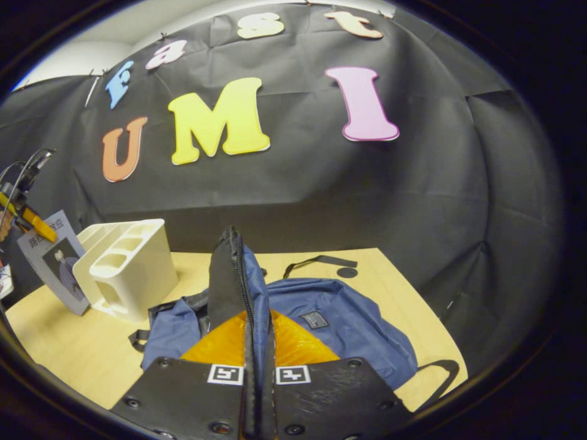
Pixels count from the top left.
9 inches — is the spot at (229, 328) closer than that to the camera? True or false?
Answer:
True
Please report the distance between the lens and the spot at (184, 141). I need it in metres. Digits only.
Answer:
0.605
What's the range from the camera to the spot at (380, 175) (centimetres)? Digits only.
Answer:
54.8
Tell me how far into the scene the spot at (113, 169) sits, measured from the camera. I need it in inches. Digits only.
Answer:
26.0
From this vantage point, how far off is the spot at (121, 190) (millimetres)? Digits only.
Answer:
666
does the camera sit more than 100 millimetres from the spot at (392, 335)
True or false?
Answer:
True
